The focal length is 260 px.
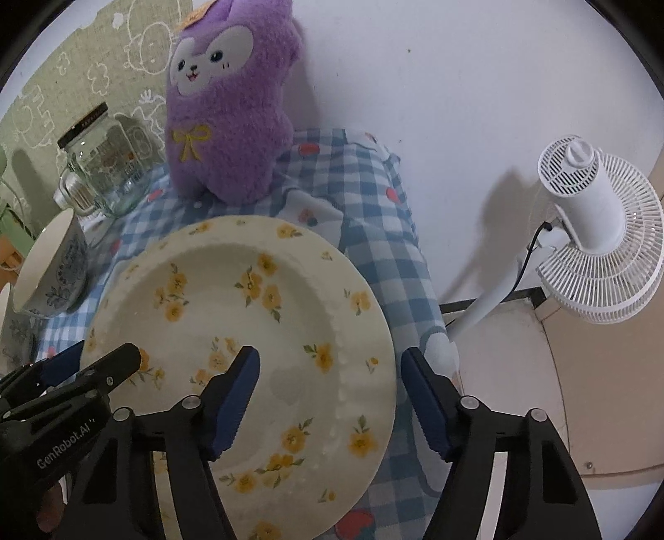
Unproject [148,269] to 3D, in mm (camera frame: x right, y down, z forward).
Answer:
(-131, -11, 150)

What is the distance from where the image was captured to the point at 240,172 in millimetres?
189

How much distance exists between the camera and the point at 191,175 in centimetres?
18.9

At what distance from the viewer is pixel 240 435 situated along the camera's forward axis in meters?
0.118

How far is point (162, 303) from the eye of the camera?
0.153 m

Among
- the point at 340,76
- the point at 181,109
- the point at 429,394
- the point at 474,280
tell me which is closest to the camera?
the point at 429,394

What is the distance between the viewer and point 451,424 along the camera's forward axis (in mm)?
67

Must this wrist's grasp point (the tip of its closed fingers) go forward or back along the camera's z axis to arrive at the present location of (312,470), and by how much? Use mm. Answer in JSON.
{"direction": "back", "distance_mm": 41}

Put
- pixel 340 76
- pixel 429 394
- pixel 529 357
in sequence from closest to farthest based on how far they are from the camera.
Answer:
pixel 429 394 < pixel 340 76 < pixel 529 357

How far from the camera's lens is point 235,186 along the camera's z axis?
7.81 inches

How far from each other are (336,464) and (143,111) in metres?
0.394

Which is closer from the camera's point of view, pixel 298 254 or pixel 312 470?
pixel 312 470

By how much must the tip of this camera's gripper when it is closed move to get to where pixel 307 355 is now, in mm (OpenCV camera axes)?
(-13, 0, 2)

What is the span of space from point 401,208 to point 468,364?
2.811ft

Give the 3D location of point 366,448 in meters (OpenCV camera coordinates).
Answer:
(0.015, 0.068, 0.090)

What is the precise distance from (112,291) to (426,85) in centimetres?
39.1

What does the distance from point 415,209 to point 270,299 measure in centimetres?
36.6

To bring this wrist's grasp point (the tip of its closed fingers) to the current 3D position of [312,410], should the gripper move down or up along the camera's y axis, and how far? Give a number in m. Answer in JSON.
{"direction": "down", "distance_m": 0.023}

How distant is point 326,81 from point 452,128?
0.623 feet

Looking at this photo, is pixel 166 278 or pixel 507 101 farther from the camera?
pixel 507 101

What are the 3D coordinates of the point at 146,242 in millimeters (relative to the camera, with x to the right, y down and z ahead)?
(-179, -42, 201)

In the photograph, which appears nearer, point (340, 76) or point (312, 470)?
point (312, 470)

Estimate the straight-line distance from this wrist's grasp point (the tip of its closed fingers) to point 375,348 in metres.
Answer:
0.027

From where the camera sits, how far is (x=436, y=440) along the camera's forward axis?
0.070m

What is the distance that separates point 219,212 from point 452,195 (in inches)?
15.13

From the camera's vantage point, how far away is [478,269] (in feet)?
2.124

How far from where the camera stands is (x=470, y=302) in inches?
33.62
